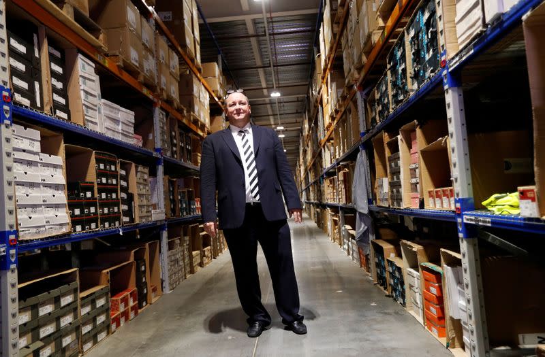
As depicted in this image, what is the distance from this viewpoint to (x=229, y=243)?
2855 mm

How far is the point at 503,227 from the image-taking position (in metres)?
1.63

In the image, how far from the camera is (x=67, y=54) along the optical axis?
2865 millimetres

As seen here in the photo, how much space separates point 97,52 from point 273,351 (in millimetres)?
2850

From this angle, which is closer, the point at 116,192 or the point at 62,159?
the point at 62,159

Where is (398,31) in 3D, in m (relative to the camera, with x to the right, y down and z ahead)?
(1.12, -1.32, 3.23)

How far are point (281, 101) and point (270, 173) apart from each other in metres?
12.7

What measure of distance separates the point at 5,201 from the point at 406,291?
120 inches

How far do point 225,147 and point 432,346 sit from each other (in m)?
2.05

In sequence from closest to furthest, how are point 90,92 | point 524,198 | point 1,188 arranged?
point 524,198, point 1,188, point 90,92

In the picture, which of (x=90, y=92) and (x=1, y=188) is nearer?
(x=1, y=188)

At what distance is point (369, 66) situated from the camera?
3789mm

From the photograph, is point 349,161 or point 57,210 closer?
point 57,210

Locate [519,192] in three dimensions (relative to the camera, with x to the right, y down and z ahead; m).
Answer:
(1.03, 0.06, 1.50)

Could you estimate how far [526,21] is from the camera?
53.7 inches

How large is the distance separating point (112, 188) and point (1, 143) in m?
1.47

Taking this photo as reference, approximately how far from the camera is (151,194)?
15.1 ft

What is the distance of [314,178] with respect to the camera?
44.0 ft

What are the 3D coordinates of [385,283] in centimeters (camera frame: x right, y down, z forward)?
(123, 114, 393)

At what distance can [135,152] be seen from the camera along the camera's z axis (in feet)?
13.5

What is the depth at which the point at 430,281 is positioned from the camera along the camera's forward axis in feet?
8.66

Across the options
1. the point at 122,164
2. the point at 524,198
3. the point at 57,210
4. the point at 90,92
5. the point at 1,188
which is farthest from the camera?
the point at 122,164

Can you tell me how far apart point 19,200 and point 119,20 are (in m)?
2.29
